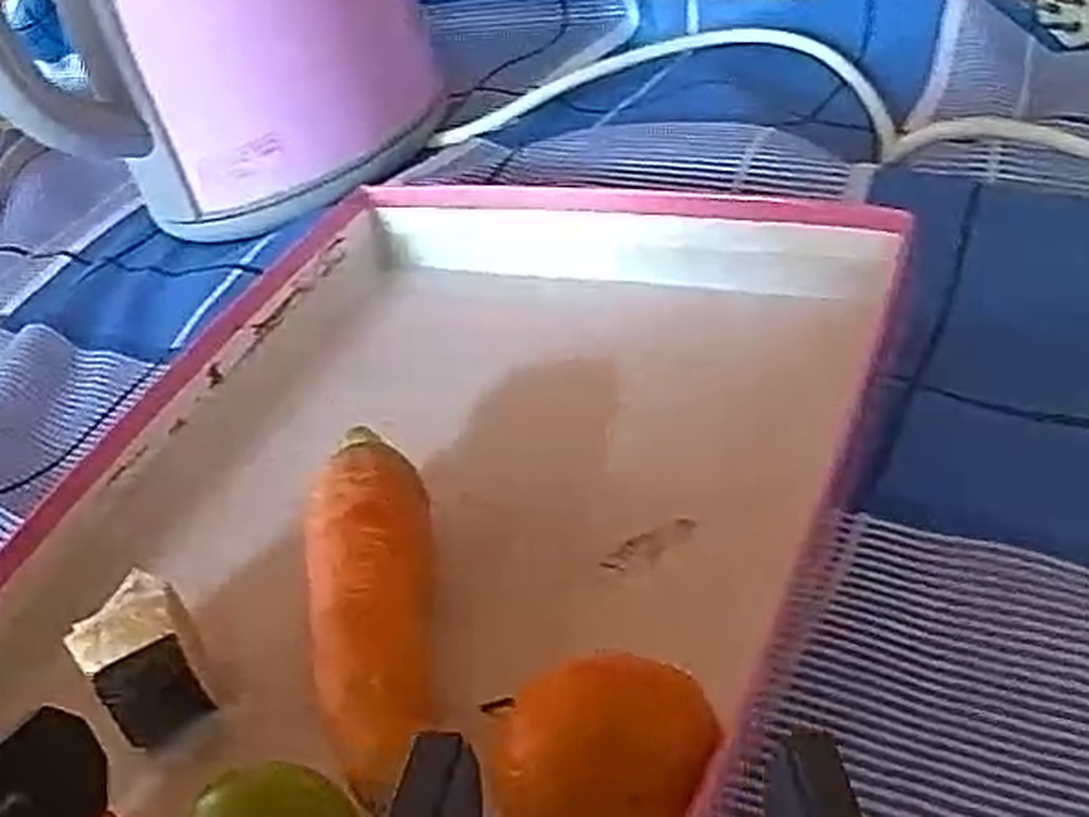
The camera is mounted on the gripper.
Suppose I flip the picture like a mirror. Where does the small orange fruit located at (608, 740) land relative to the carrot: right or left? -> left
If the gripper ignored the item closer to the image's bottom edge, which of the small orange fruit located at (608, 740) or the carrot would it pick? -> the carrot
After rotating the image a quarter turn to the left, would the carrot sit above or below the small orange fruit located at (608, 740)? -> below
